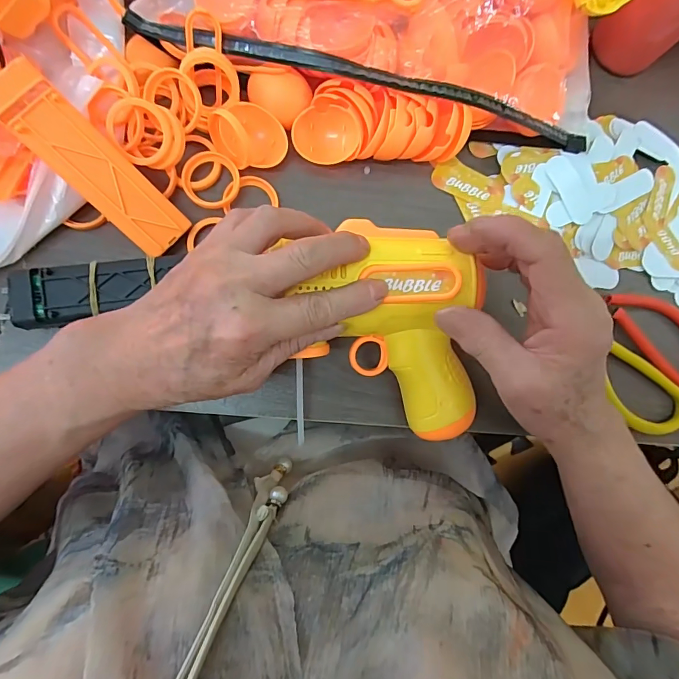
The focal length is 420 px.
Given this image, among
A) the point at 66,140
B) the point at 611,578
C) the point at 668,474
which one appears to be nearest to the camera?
the point at 66,140

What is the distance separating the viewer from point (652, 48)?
0.30m

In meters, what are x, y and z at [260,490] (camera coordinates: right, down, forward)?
(-0.044, 0.084, 0.230)

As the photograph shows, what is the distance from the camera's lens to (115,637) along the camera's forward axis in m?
0.14

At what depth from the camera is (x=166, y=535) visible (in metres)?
0.19

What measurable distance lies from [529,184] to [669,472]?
459 mm

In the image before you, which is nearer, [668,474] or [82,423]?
[82,423]

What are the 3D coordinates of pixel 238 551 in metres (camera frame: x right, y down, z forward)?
(-0.043, 0.089, 0.175)

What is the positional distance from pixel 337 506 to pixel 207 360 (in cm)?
11.3

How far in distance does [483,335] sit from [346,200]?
137mm

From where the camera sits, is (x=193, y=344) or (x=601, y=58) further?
(x=601, y=58)

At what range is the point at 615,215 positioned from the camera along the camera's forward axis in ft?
0.98

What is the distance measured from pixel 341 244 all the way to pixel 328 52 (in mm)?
133

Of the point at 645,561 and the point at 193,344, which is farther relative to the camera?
the point at 645,561

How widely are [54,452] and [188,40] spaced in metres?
0.24

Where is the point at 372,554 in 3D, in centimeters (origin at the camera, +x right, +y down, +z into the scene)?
(1.6, 10.3, 19.8)

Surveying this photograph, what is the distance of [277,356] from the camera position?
211mm

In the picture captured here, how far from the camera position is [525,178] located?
0.29m

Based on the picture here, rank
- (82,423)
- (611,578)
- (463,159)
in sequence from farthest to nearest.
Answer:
(463,159), (611,578), (82,423)

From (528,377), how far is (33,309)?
0.26 m

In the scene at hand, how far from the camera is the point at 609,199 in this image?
29.5 cm

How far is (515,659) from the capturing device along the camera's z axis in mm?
164

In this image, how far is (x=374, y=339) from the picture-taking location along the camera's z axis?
25.2cm
